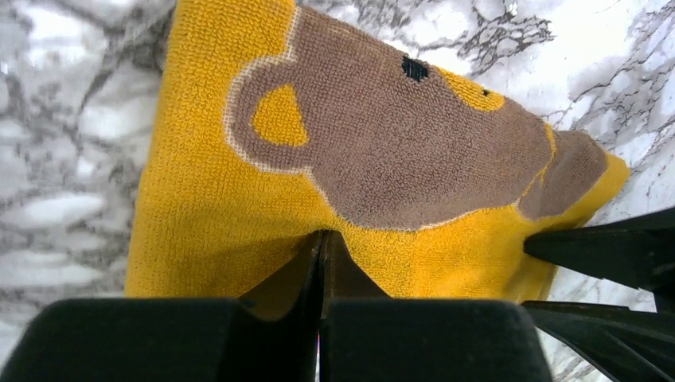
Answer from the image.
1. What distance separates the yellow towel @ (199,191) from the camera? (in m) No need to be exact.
0.11 meters or so.
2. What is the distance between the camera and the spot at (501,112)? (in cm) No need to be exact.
That's 16 centimeters.
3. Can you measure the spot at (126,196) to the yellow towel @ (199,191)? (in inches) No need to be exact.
It's about 1 inch.
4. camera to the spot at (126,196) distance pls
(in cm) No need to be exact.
Roughly 12 centimeters.
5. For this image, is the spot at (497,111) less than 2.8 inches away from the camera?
no
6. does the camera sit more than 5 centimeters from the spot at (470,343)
no
